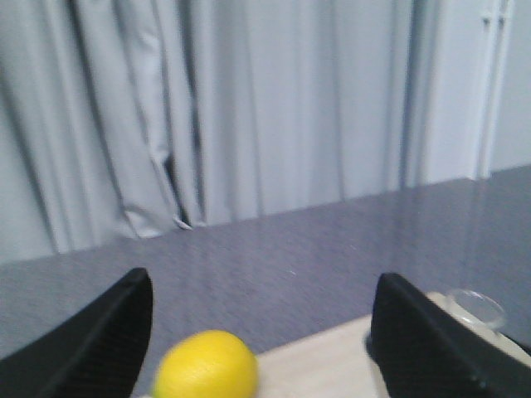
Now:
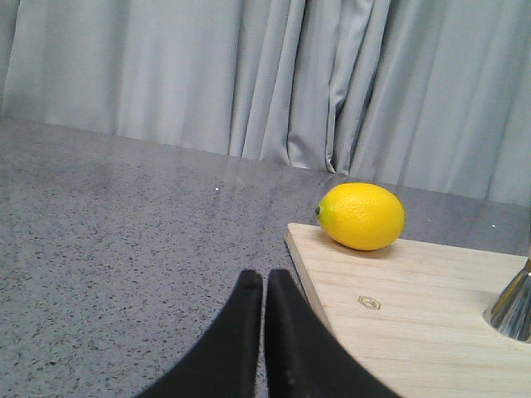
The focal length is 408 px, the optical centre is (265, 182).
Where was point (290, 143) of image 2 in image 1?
[128, 212]
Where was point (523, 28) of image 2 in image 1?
[330, 28]
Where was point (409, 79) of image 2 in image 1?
[235, 106]
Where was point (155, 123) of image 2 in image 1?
out of view
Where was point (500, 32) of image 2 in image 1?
[310, 38]
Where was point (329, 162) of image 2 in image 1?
[179, 220]
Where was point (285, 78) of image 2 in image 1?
[91, 150]
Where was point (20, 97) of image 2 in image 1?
out of view
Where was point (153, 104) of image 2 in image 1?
out of view
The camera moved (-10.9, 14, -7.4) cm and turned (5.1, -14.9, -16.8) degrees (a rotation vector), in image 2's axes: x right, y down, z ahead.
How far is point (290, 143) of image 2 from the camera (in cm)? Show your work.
In image 1: (128, 212)
Lens distortion: small
Without the rotation = (128, 212) rotated by (-5.1, 14.9, 16.8) degrees = (229, 222)
Shift in y = 222 - 143 = 79 px
Pixels from centre = 222 - 182 = 40 px
Depth = (focal length * move down - pixels from centre * move ahead) / shift = (408 * 14 - 40 * (-7.4)) / 79 = (5712 - (-296)) / 79 = 6008 / 79 = 76.1 cm
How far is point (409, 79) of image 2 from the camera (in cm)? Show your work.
In image 1: (235, 106)
Lens distortion: small
Without the rotation = (235, 106) rotated by (-5.1, 14.9, 16.8) degrees = (359, 152)
Shift in y = 152 - 79 = 73 px
Pixels from centre = 152 - 182 = -30 px
Depth = (focal length * move down - pixels from centre * move ahead) / shift = (408 * 14 - (-30) * (-7.4)) / 73 = (5712 - 222) / 73 = 5490 / 73 = 75.2 cm
